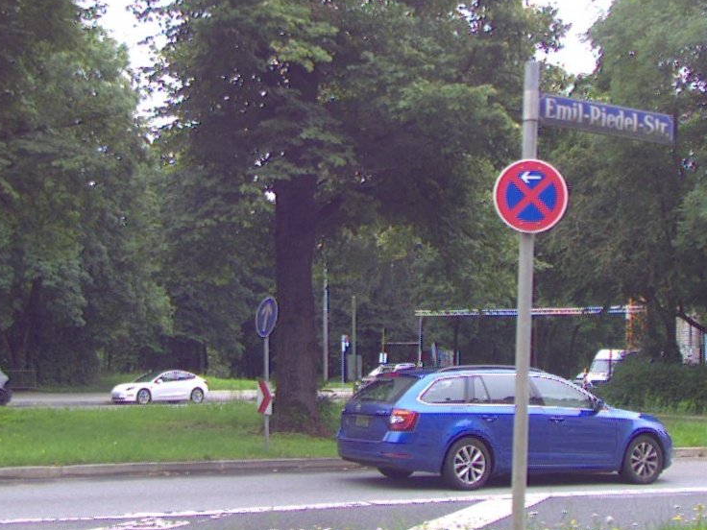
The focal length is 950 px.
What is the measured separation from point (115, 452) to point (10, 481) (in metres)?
2.29

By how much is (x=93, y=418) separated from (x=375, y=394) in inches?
354

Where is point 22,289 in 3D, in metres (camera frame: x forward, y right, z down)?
(45.75, -16.63, 1.12)

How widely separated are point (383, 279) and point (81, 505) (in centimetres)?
6739

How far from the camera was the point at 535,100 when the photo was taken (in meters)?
5.91

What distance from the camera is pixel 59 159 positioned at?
15820 millimetres

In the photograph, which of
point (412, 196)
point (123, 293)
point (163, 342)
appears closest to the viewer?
point (412, 196)

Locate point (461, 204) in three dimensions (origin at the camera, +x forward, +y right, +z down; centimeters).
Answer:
(1774, 188, -101)

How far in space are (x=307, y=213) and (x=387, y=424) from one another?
7.93 metres

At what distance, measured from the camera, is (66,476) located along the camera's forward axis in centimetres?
1118

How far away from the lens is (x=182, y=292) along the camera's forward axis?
3087 inches

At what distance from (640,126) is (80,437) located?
9952mm

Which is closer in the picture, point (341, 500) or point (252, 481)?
point (341, 500)

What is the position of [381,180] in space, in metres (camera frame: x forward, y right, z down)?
(18.29, 0.46, -1.51)

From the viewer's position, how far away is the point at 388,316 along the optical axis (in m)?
75.2

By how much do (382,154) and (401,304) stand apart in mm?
60387

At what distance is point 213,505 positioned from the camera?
30.2 ft

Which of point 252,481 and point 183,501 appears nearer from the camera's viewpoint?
point 183,501

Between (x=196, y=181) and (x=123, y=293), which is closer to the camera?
(x=196, y=181)

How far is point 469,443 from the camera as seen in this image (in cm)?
1158

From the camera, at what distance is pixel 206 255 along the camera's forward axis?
16874 millimetres

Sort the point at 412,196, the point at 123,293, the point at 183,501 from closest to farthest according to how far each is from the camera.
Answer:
the point at 183,501
the point at 412,196
the point at 123,293

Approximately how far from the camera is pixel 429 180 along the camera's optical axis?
71.5 feet
